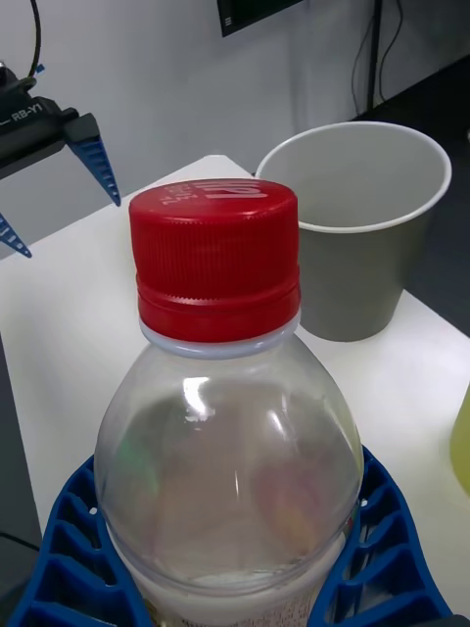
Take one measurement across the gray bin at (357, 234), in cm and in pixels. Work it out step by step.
Physical span ~ 25.4 cm
Edges: (339, 124), (396, 308)
Span in pixels = sqrt((396 - 339)**2 + (308 - 124)**2) = 193 px
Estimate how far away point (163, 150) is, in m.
1.80
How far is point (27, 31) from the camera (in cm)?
127.6
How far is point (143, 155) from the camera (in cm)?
176.9
